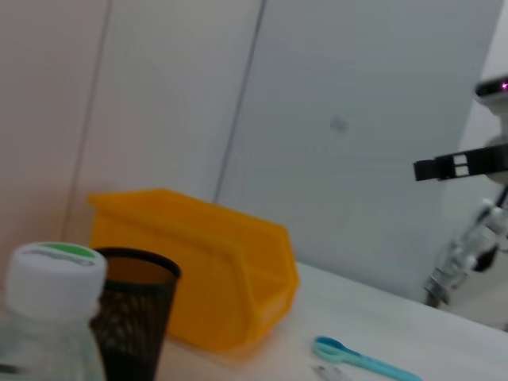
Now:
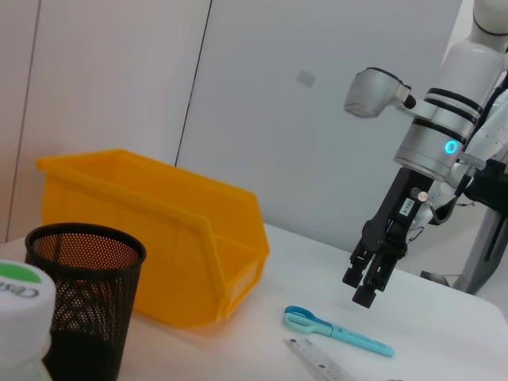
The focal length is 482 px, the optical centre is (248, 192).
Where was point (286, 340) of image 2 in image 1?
[315, 368]
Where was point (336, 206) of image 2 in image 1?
[369, 245]
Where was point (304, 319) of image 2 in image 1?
[332, 348]
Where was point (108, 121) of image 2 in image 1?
[152, 163]
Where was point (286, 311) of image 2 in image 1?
[316, 341]
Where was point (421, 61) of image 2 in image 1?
[447, 104]
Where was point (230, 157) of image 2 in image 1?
[265, 198]
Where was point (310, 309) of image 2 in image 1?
[339, 339]
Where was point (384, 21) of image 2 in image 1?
[410, 67]
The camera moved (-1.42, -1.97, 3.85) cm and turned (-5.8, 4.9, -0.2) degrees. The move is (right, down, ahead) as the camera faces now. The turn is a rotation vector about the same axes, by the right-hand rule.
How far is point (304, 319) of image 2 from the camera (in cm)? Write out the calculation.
Match in image 1: (332, 348)
Lens distortion: small
Corrected for the turn = (332, 348) rotated by (5.8, -4.9, 0.2) degrees = (288, 294)
Parallax in y = 294 - 319 = -25 px
Pixels from centre = 294 - 192 = 102 px
Depth = (focal length * move down - pixels from centre * move ahead) / parallax = (482 * (-1.97) - 102 * 3.85) / (-25) = (-949.54 - 392.7) / (-25) = -1342.24 / (-25) = 53.7 cm
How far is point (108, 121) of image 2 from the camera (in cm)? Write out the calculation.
Match in image 1: (152, 163)
Lens distortion: small
Corrected for the turn = (152, 163) rotated by (5.8, -4.9, 0.2) degrees = (107, 112)
Parallax in y = 112 - 121 = -9 px, too small to triangulate
Depth by eye ≈ 66.0 cm
